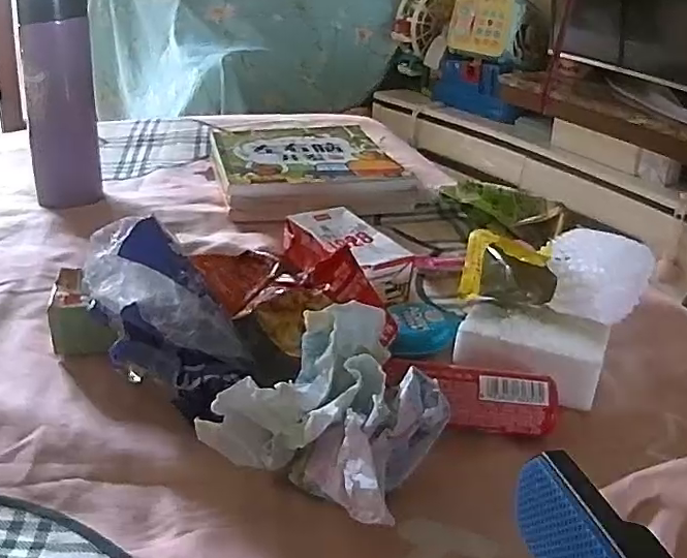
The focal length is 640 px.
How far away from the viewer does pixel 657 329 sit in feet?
1.248

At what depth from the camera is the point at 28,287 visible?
0.383 meters

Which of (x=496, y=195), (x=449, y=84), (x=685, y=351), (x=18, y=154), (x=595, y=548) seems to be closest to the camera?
(x=595, y=548)

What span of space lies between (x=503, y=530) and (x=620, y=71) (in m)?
1.450

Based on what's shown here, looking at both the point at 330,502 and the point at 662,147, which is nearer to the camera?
the point at 330,502

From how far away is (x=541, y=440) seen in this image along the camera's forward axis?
0.961 feet

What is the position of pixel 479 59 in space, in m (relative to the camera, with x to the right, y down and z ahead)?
(0.381, -0.587, 1.633)

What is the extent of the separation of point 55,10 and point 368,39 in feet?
4.840

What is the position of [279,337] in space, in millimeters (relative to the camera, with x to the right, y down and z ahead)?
(-29, 27, 290)

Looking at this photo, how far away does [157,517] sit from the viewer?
0.783 ft

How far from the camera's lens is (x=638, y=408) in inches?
12.43

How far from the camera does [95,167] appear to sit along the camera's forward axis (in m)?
0.526

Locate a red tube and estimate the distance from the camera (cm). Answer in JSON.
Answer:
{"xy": [499, 398], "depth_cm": 28.4}

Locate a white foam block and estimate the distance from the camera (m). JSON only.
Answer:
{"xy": [535, 344], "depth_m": 0.315}

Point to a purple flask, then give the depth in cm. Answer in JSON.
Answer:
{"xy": [60, 97], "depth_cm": 48.1}

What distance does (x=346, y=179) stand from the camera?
1.701ft

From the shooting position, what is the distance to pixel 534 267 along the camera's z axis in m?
0.351

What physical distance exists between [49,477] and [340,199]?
33.2cm

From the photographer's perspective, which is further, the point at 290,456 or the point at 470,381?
the point at 470,381
